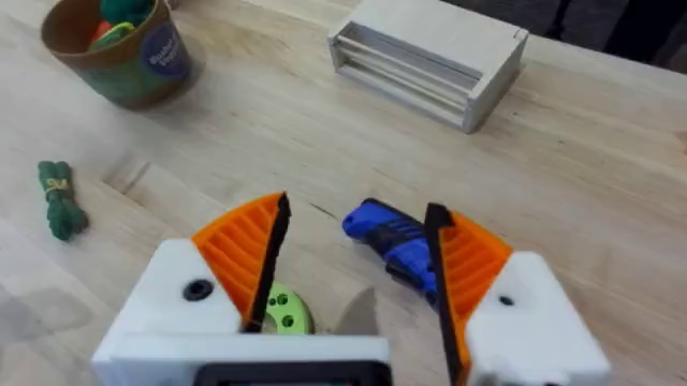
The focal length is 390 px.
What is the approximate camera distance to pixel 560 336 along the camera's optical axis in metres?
0.121

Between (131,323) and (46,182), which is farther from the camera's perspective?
(46,182)

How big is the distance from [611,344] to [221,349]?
1.033 ft

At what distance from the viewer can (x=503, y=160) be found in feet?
1.288

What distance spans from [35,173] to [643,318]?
2.093 feet

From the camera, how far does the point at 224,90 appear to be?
494 mm

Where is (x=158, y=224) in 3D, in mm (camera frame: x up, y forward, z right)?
(-40, 411, -199)

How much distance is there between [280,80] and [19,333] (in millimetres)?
374

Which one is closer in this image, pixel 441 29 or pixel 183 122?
pixel 441 29

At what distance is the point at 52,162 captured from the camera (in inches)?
17.60

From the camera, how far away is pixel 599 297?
319mm

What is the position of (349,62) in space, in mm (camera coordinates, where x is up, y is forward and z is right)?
(150, 474, 1)

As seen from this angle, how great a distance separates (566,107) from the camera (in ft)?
1.355

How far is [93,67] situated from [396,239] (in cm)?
37.1

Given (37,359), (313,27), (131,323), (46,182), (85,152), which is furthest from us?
(313,27)

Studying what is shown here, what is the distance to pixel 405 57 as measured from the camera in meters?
0.429

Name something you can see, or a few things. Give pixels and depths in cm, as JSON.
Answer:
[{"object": "screwdriver", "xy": [392, 241], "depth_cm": 32.8}]

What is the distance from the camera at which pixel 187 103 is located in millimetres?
492
